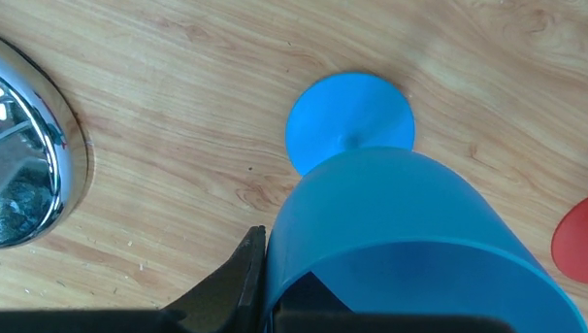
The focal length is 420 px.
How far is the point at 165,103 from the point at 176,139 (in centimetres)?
2.3

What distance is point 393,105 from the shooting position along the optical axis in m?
0.234

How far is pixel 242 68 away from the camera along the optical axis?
236 millimetres

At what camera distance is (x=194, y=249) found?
289 mm

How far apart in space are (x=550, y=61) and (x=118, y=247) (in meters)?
0.293

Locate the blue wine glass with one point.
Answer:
[405, 212]

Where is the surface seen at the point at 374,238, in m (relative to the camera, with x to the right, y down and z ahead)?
(0.016, 0.014, 0.083)

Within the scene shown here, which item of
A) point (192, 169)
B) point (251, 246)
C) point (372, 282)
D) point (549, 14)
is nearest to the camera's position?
point (251, 246)

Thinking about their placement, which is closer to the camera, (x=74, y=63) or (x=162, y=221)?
(x=74, y=63)

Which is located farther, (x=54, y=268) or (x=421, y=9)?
(x=54, y=268)

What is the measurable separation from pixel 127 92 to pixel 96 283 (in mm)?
152

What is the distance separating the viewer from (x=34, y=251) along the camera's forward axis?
0.969 feet

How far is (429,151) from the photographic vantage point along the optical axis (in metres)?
0.253

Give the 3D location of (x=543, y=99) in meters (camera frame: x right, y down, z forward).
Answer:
(0.141, -0.038, 0.237)

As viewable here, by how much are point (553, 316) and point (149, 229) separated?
9.64 inches

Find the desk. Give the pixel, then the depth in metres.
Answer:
(172, 144), 0.257 metres

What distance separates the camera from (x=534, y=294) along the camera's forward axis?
10.7 centimetres

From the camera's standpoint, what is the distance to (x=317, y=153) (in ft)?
0.799

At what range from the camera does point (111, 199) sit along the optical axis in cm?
27.5
